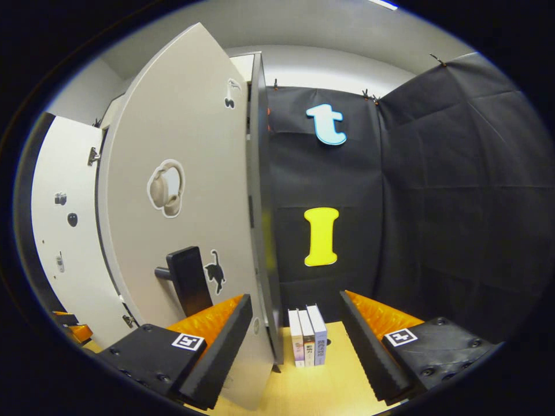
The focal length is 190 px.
Looking through the camera, point column 300, row 159 is about 80 cm away.
Looking through the camera, point column 316, row 212 is about 78 cm away.
Looking through the camera, point column 218, row 142 is about 22 cm away.
Looking through the camera, point column 366, row 208 is about 83 cm away.
Looking through the camera, point column 260, row 257 is about 32 cm away.
Looking through the camera, point column 366, row 245 is about 82 cm away.
The z-distance from the camera to point column 222, row 173 is 24 cm.
